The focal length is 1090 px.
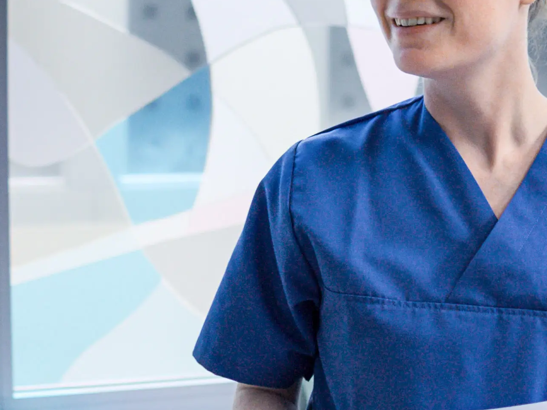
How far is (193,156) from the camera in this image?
209 cm

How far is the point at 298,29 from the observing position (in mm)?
2107

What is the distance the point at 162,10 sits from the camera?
6.71 ft

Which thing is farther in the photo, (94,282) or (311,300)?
(94,282)

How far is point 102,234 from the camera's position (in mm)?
2079

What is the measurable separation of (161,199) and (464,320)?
109 cm

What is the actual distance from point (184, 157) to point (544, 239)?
3.53 ft

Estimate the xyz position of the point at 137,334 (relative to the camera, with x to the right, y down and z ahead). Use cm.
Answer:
(-26, 25, 212)

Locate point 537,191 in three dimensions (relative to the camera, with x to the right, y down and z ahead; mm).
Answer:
(284, -14, 1147)

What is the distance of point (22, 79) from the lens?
1989 mm

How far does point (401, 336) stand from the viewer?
1.08m

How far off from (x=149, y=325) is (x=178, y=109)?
0.42 m

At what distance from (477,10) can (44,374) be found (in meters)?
1.29

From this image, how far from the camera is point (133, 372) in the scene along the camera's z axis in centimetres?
213

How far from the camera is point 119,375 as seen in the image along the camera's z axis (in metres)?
2.12

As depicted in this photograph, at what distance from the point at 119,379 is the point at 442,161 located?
44.1 inches

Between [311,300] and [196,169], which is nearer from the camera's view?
[311,300]

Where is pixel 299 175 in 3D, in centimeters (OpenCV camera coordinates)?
(3, -3, 117)

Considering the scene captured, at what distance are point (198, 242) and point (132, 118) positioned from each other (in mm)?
269

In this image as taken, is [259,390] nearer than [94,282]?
Yes

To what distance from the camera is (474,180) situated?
3.81ft
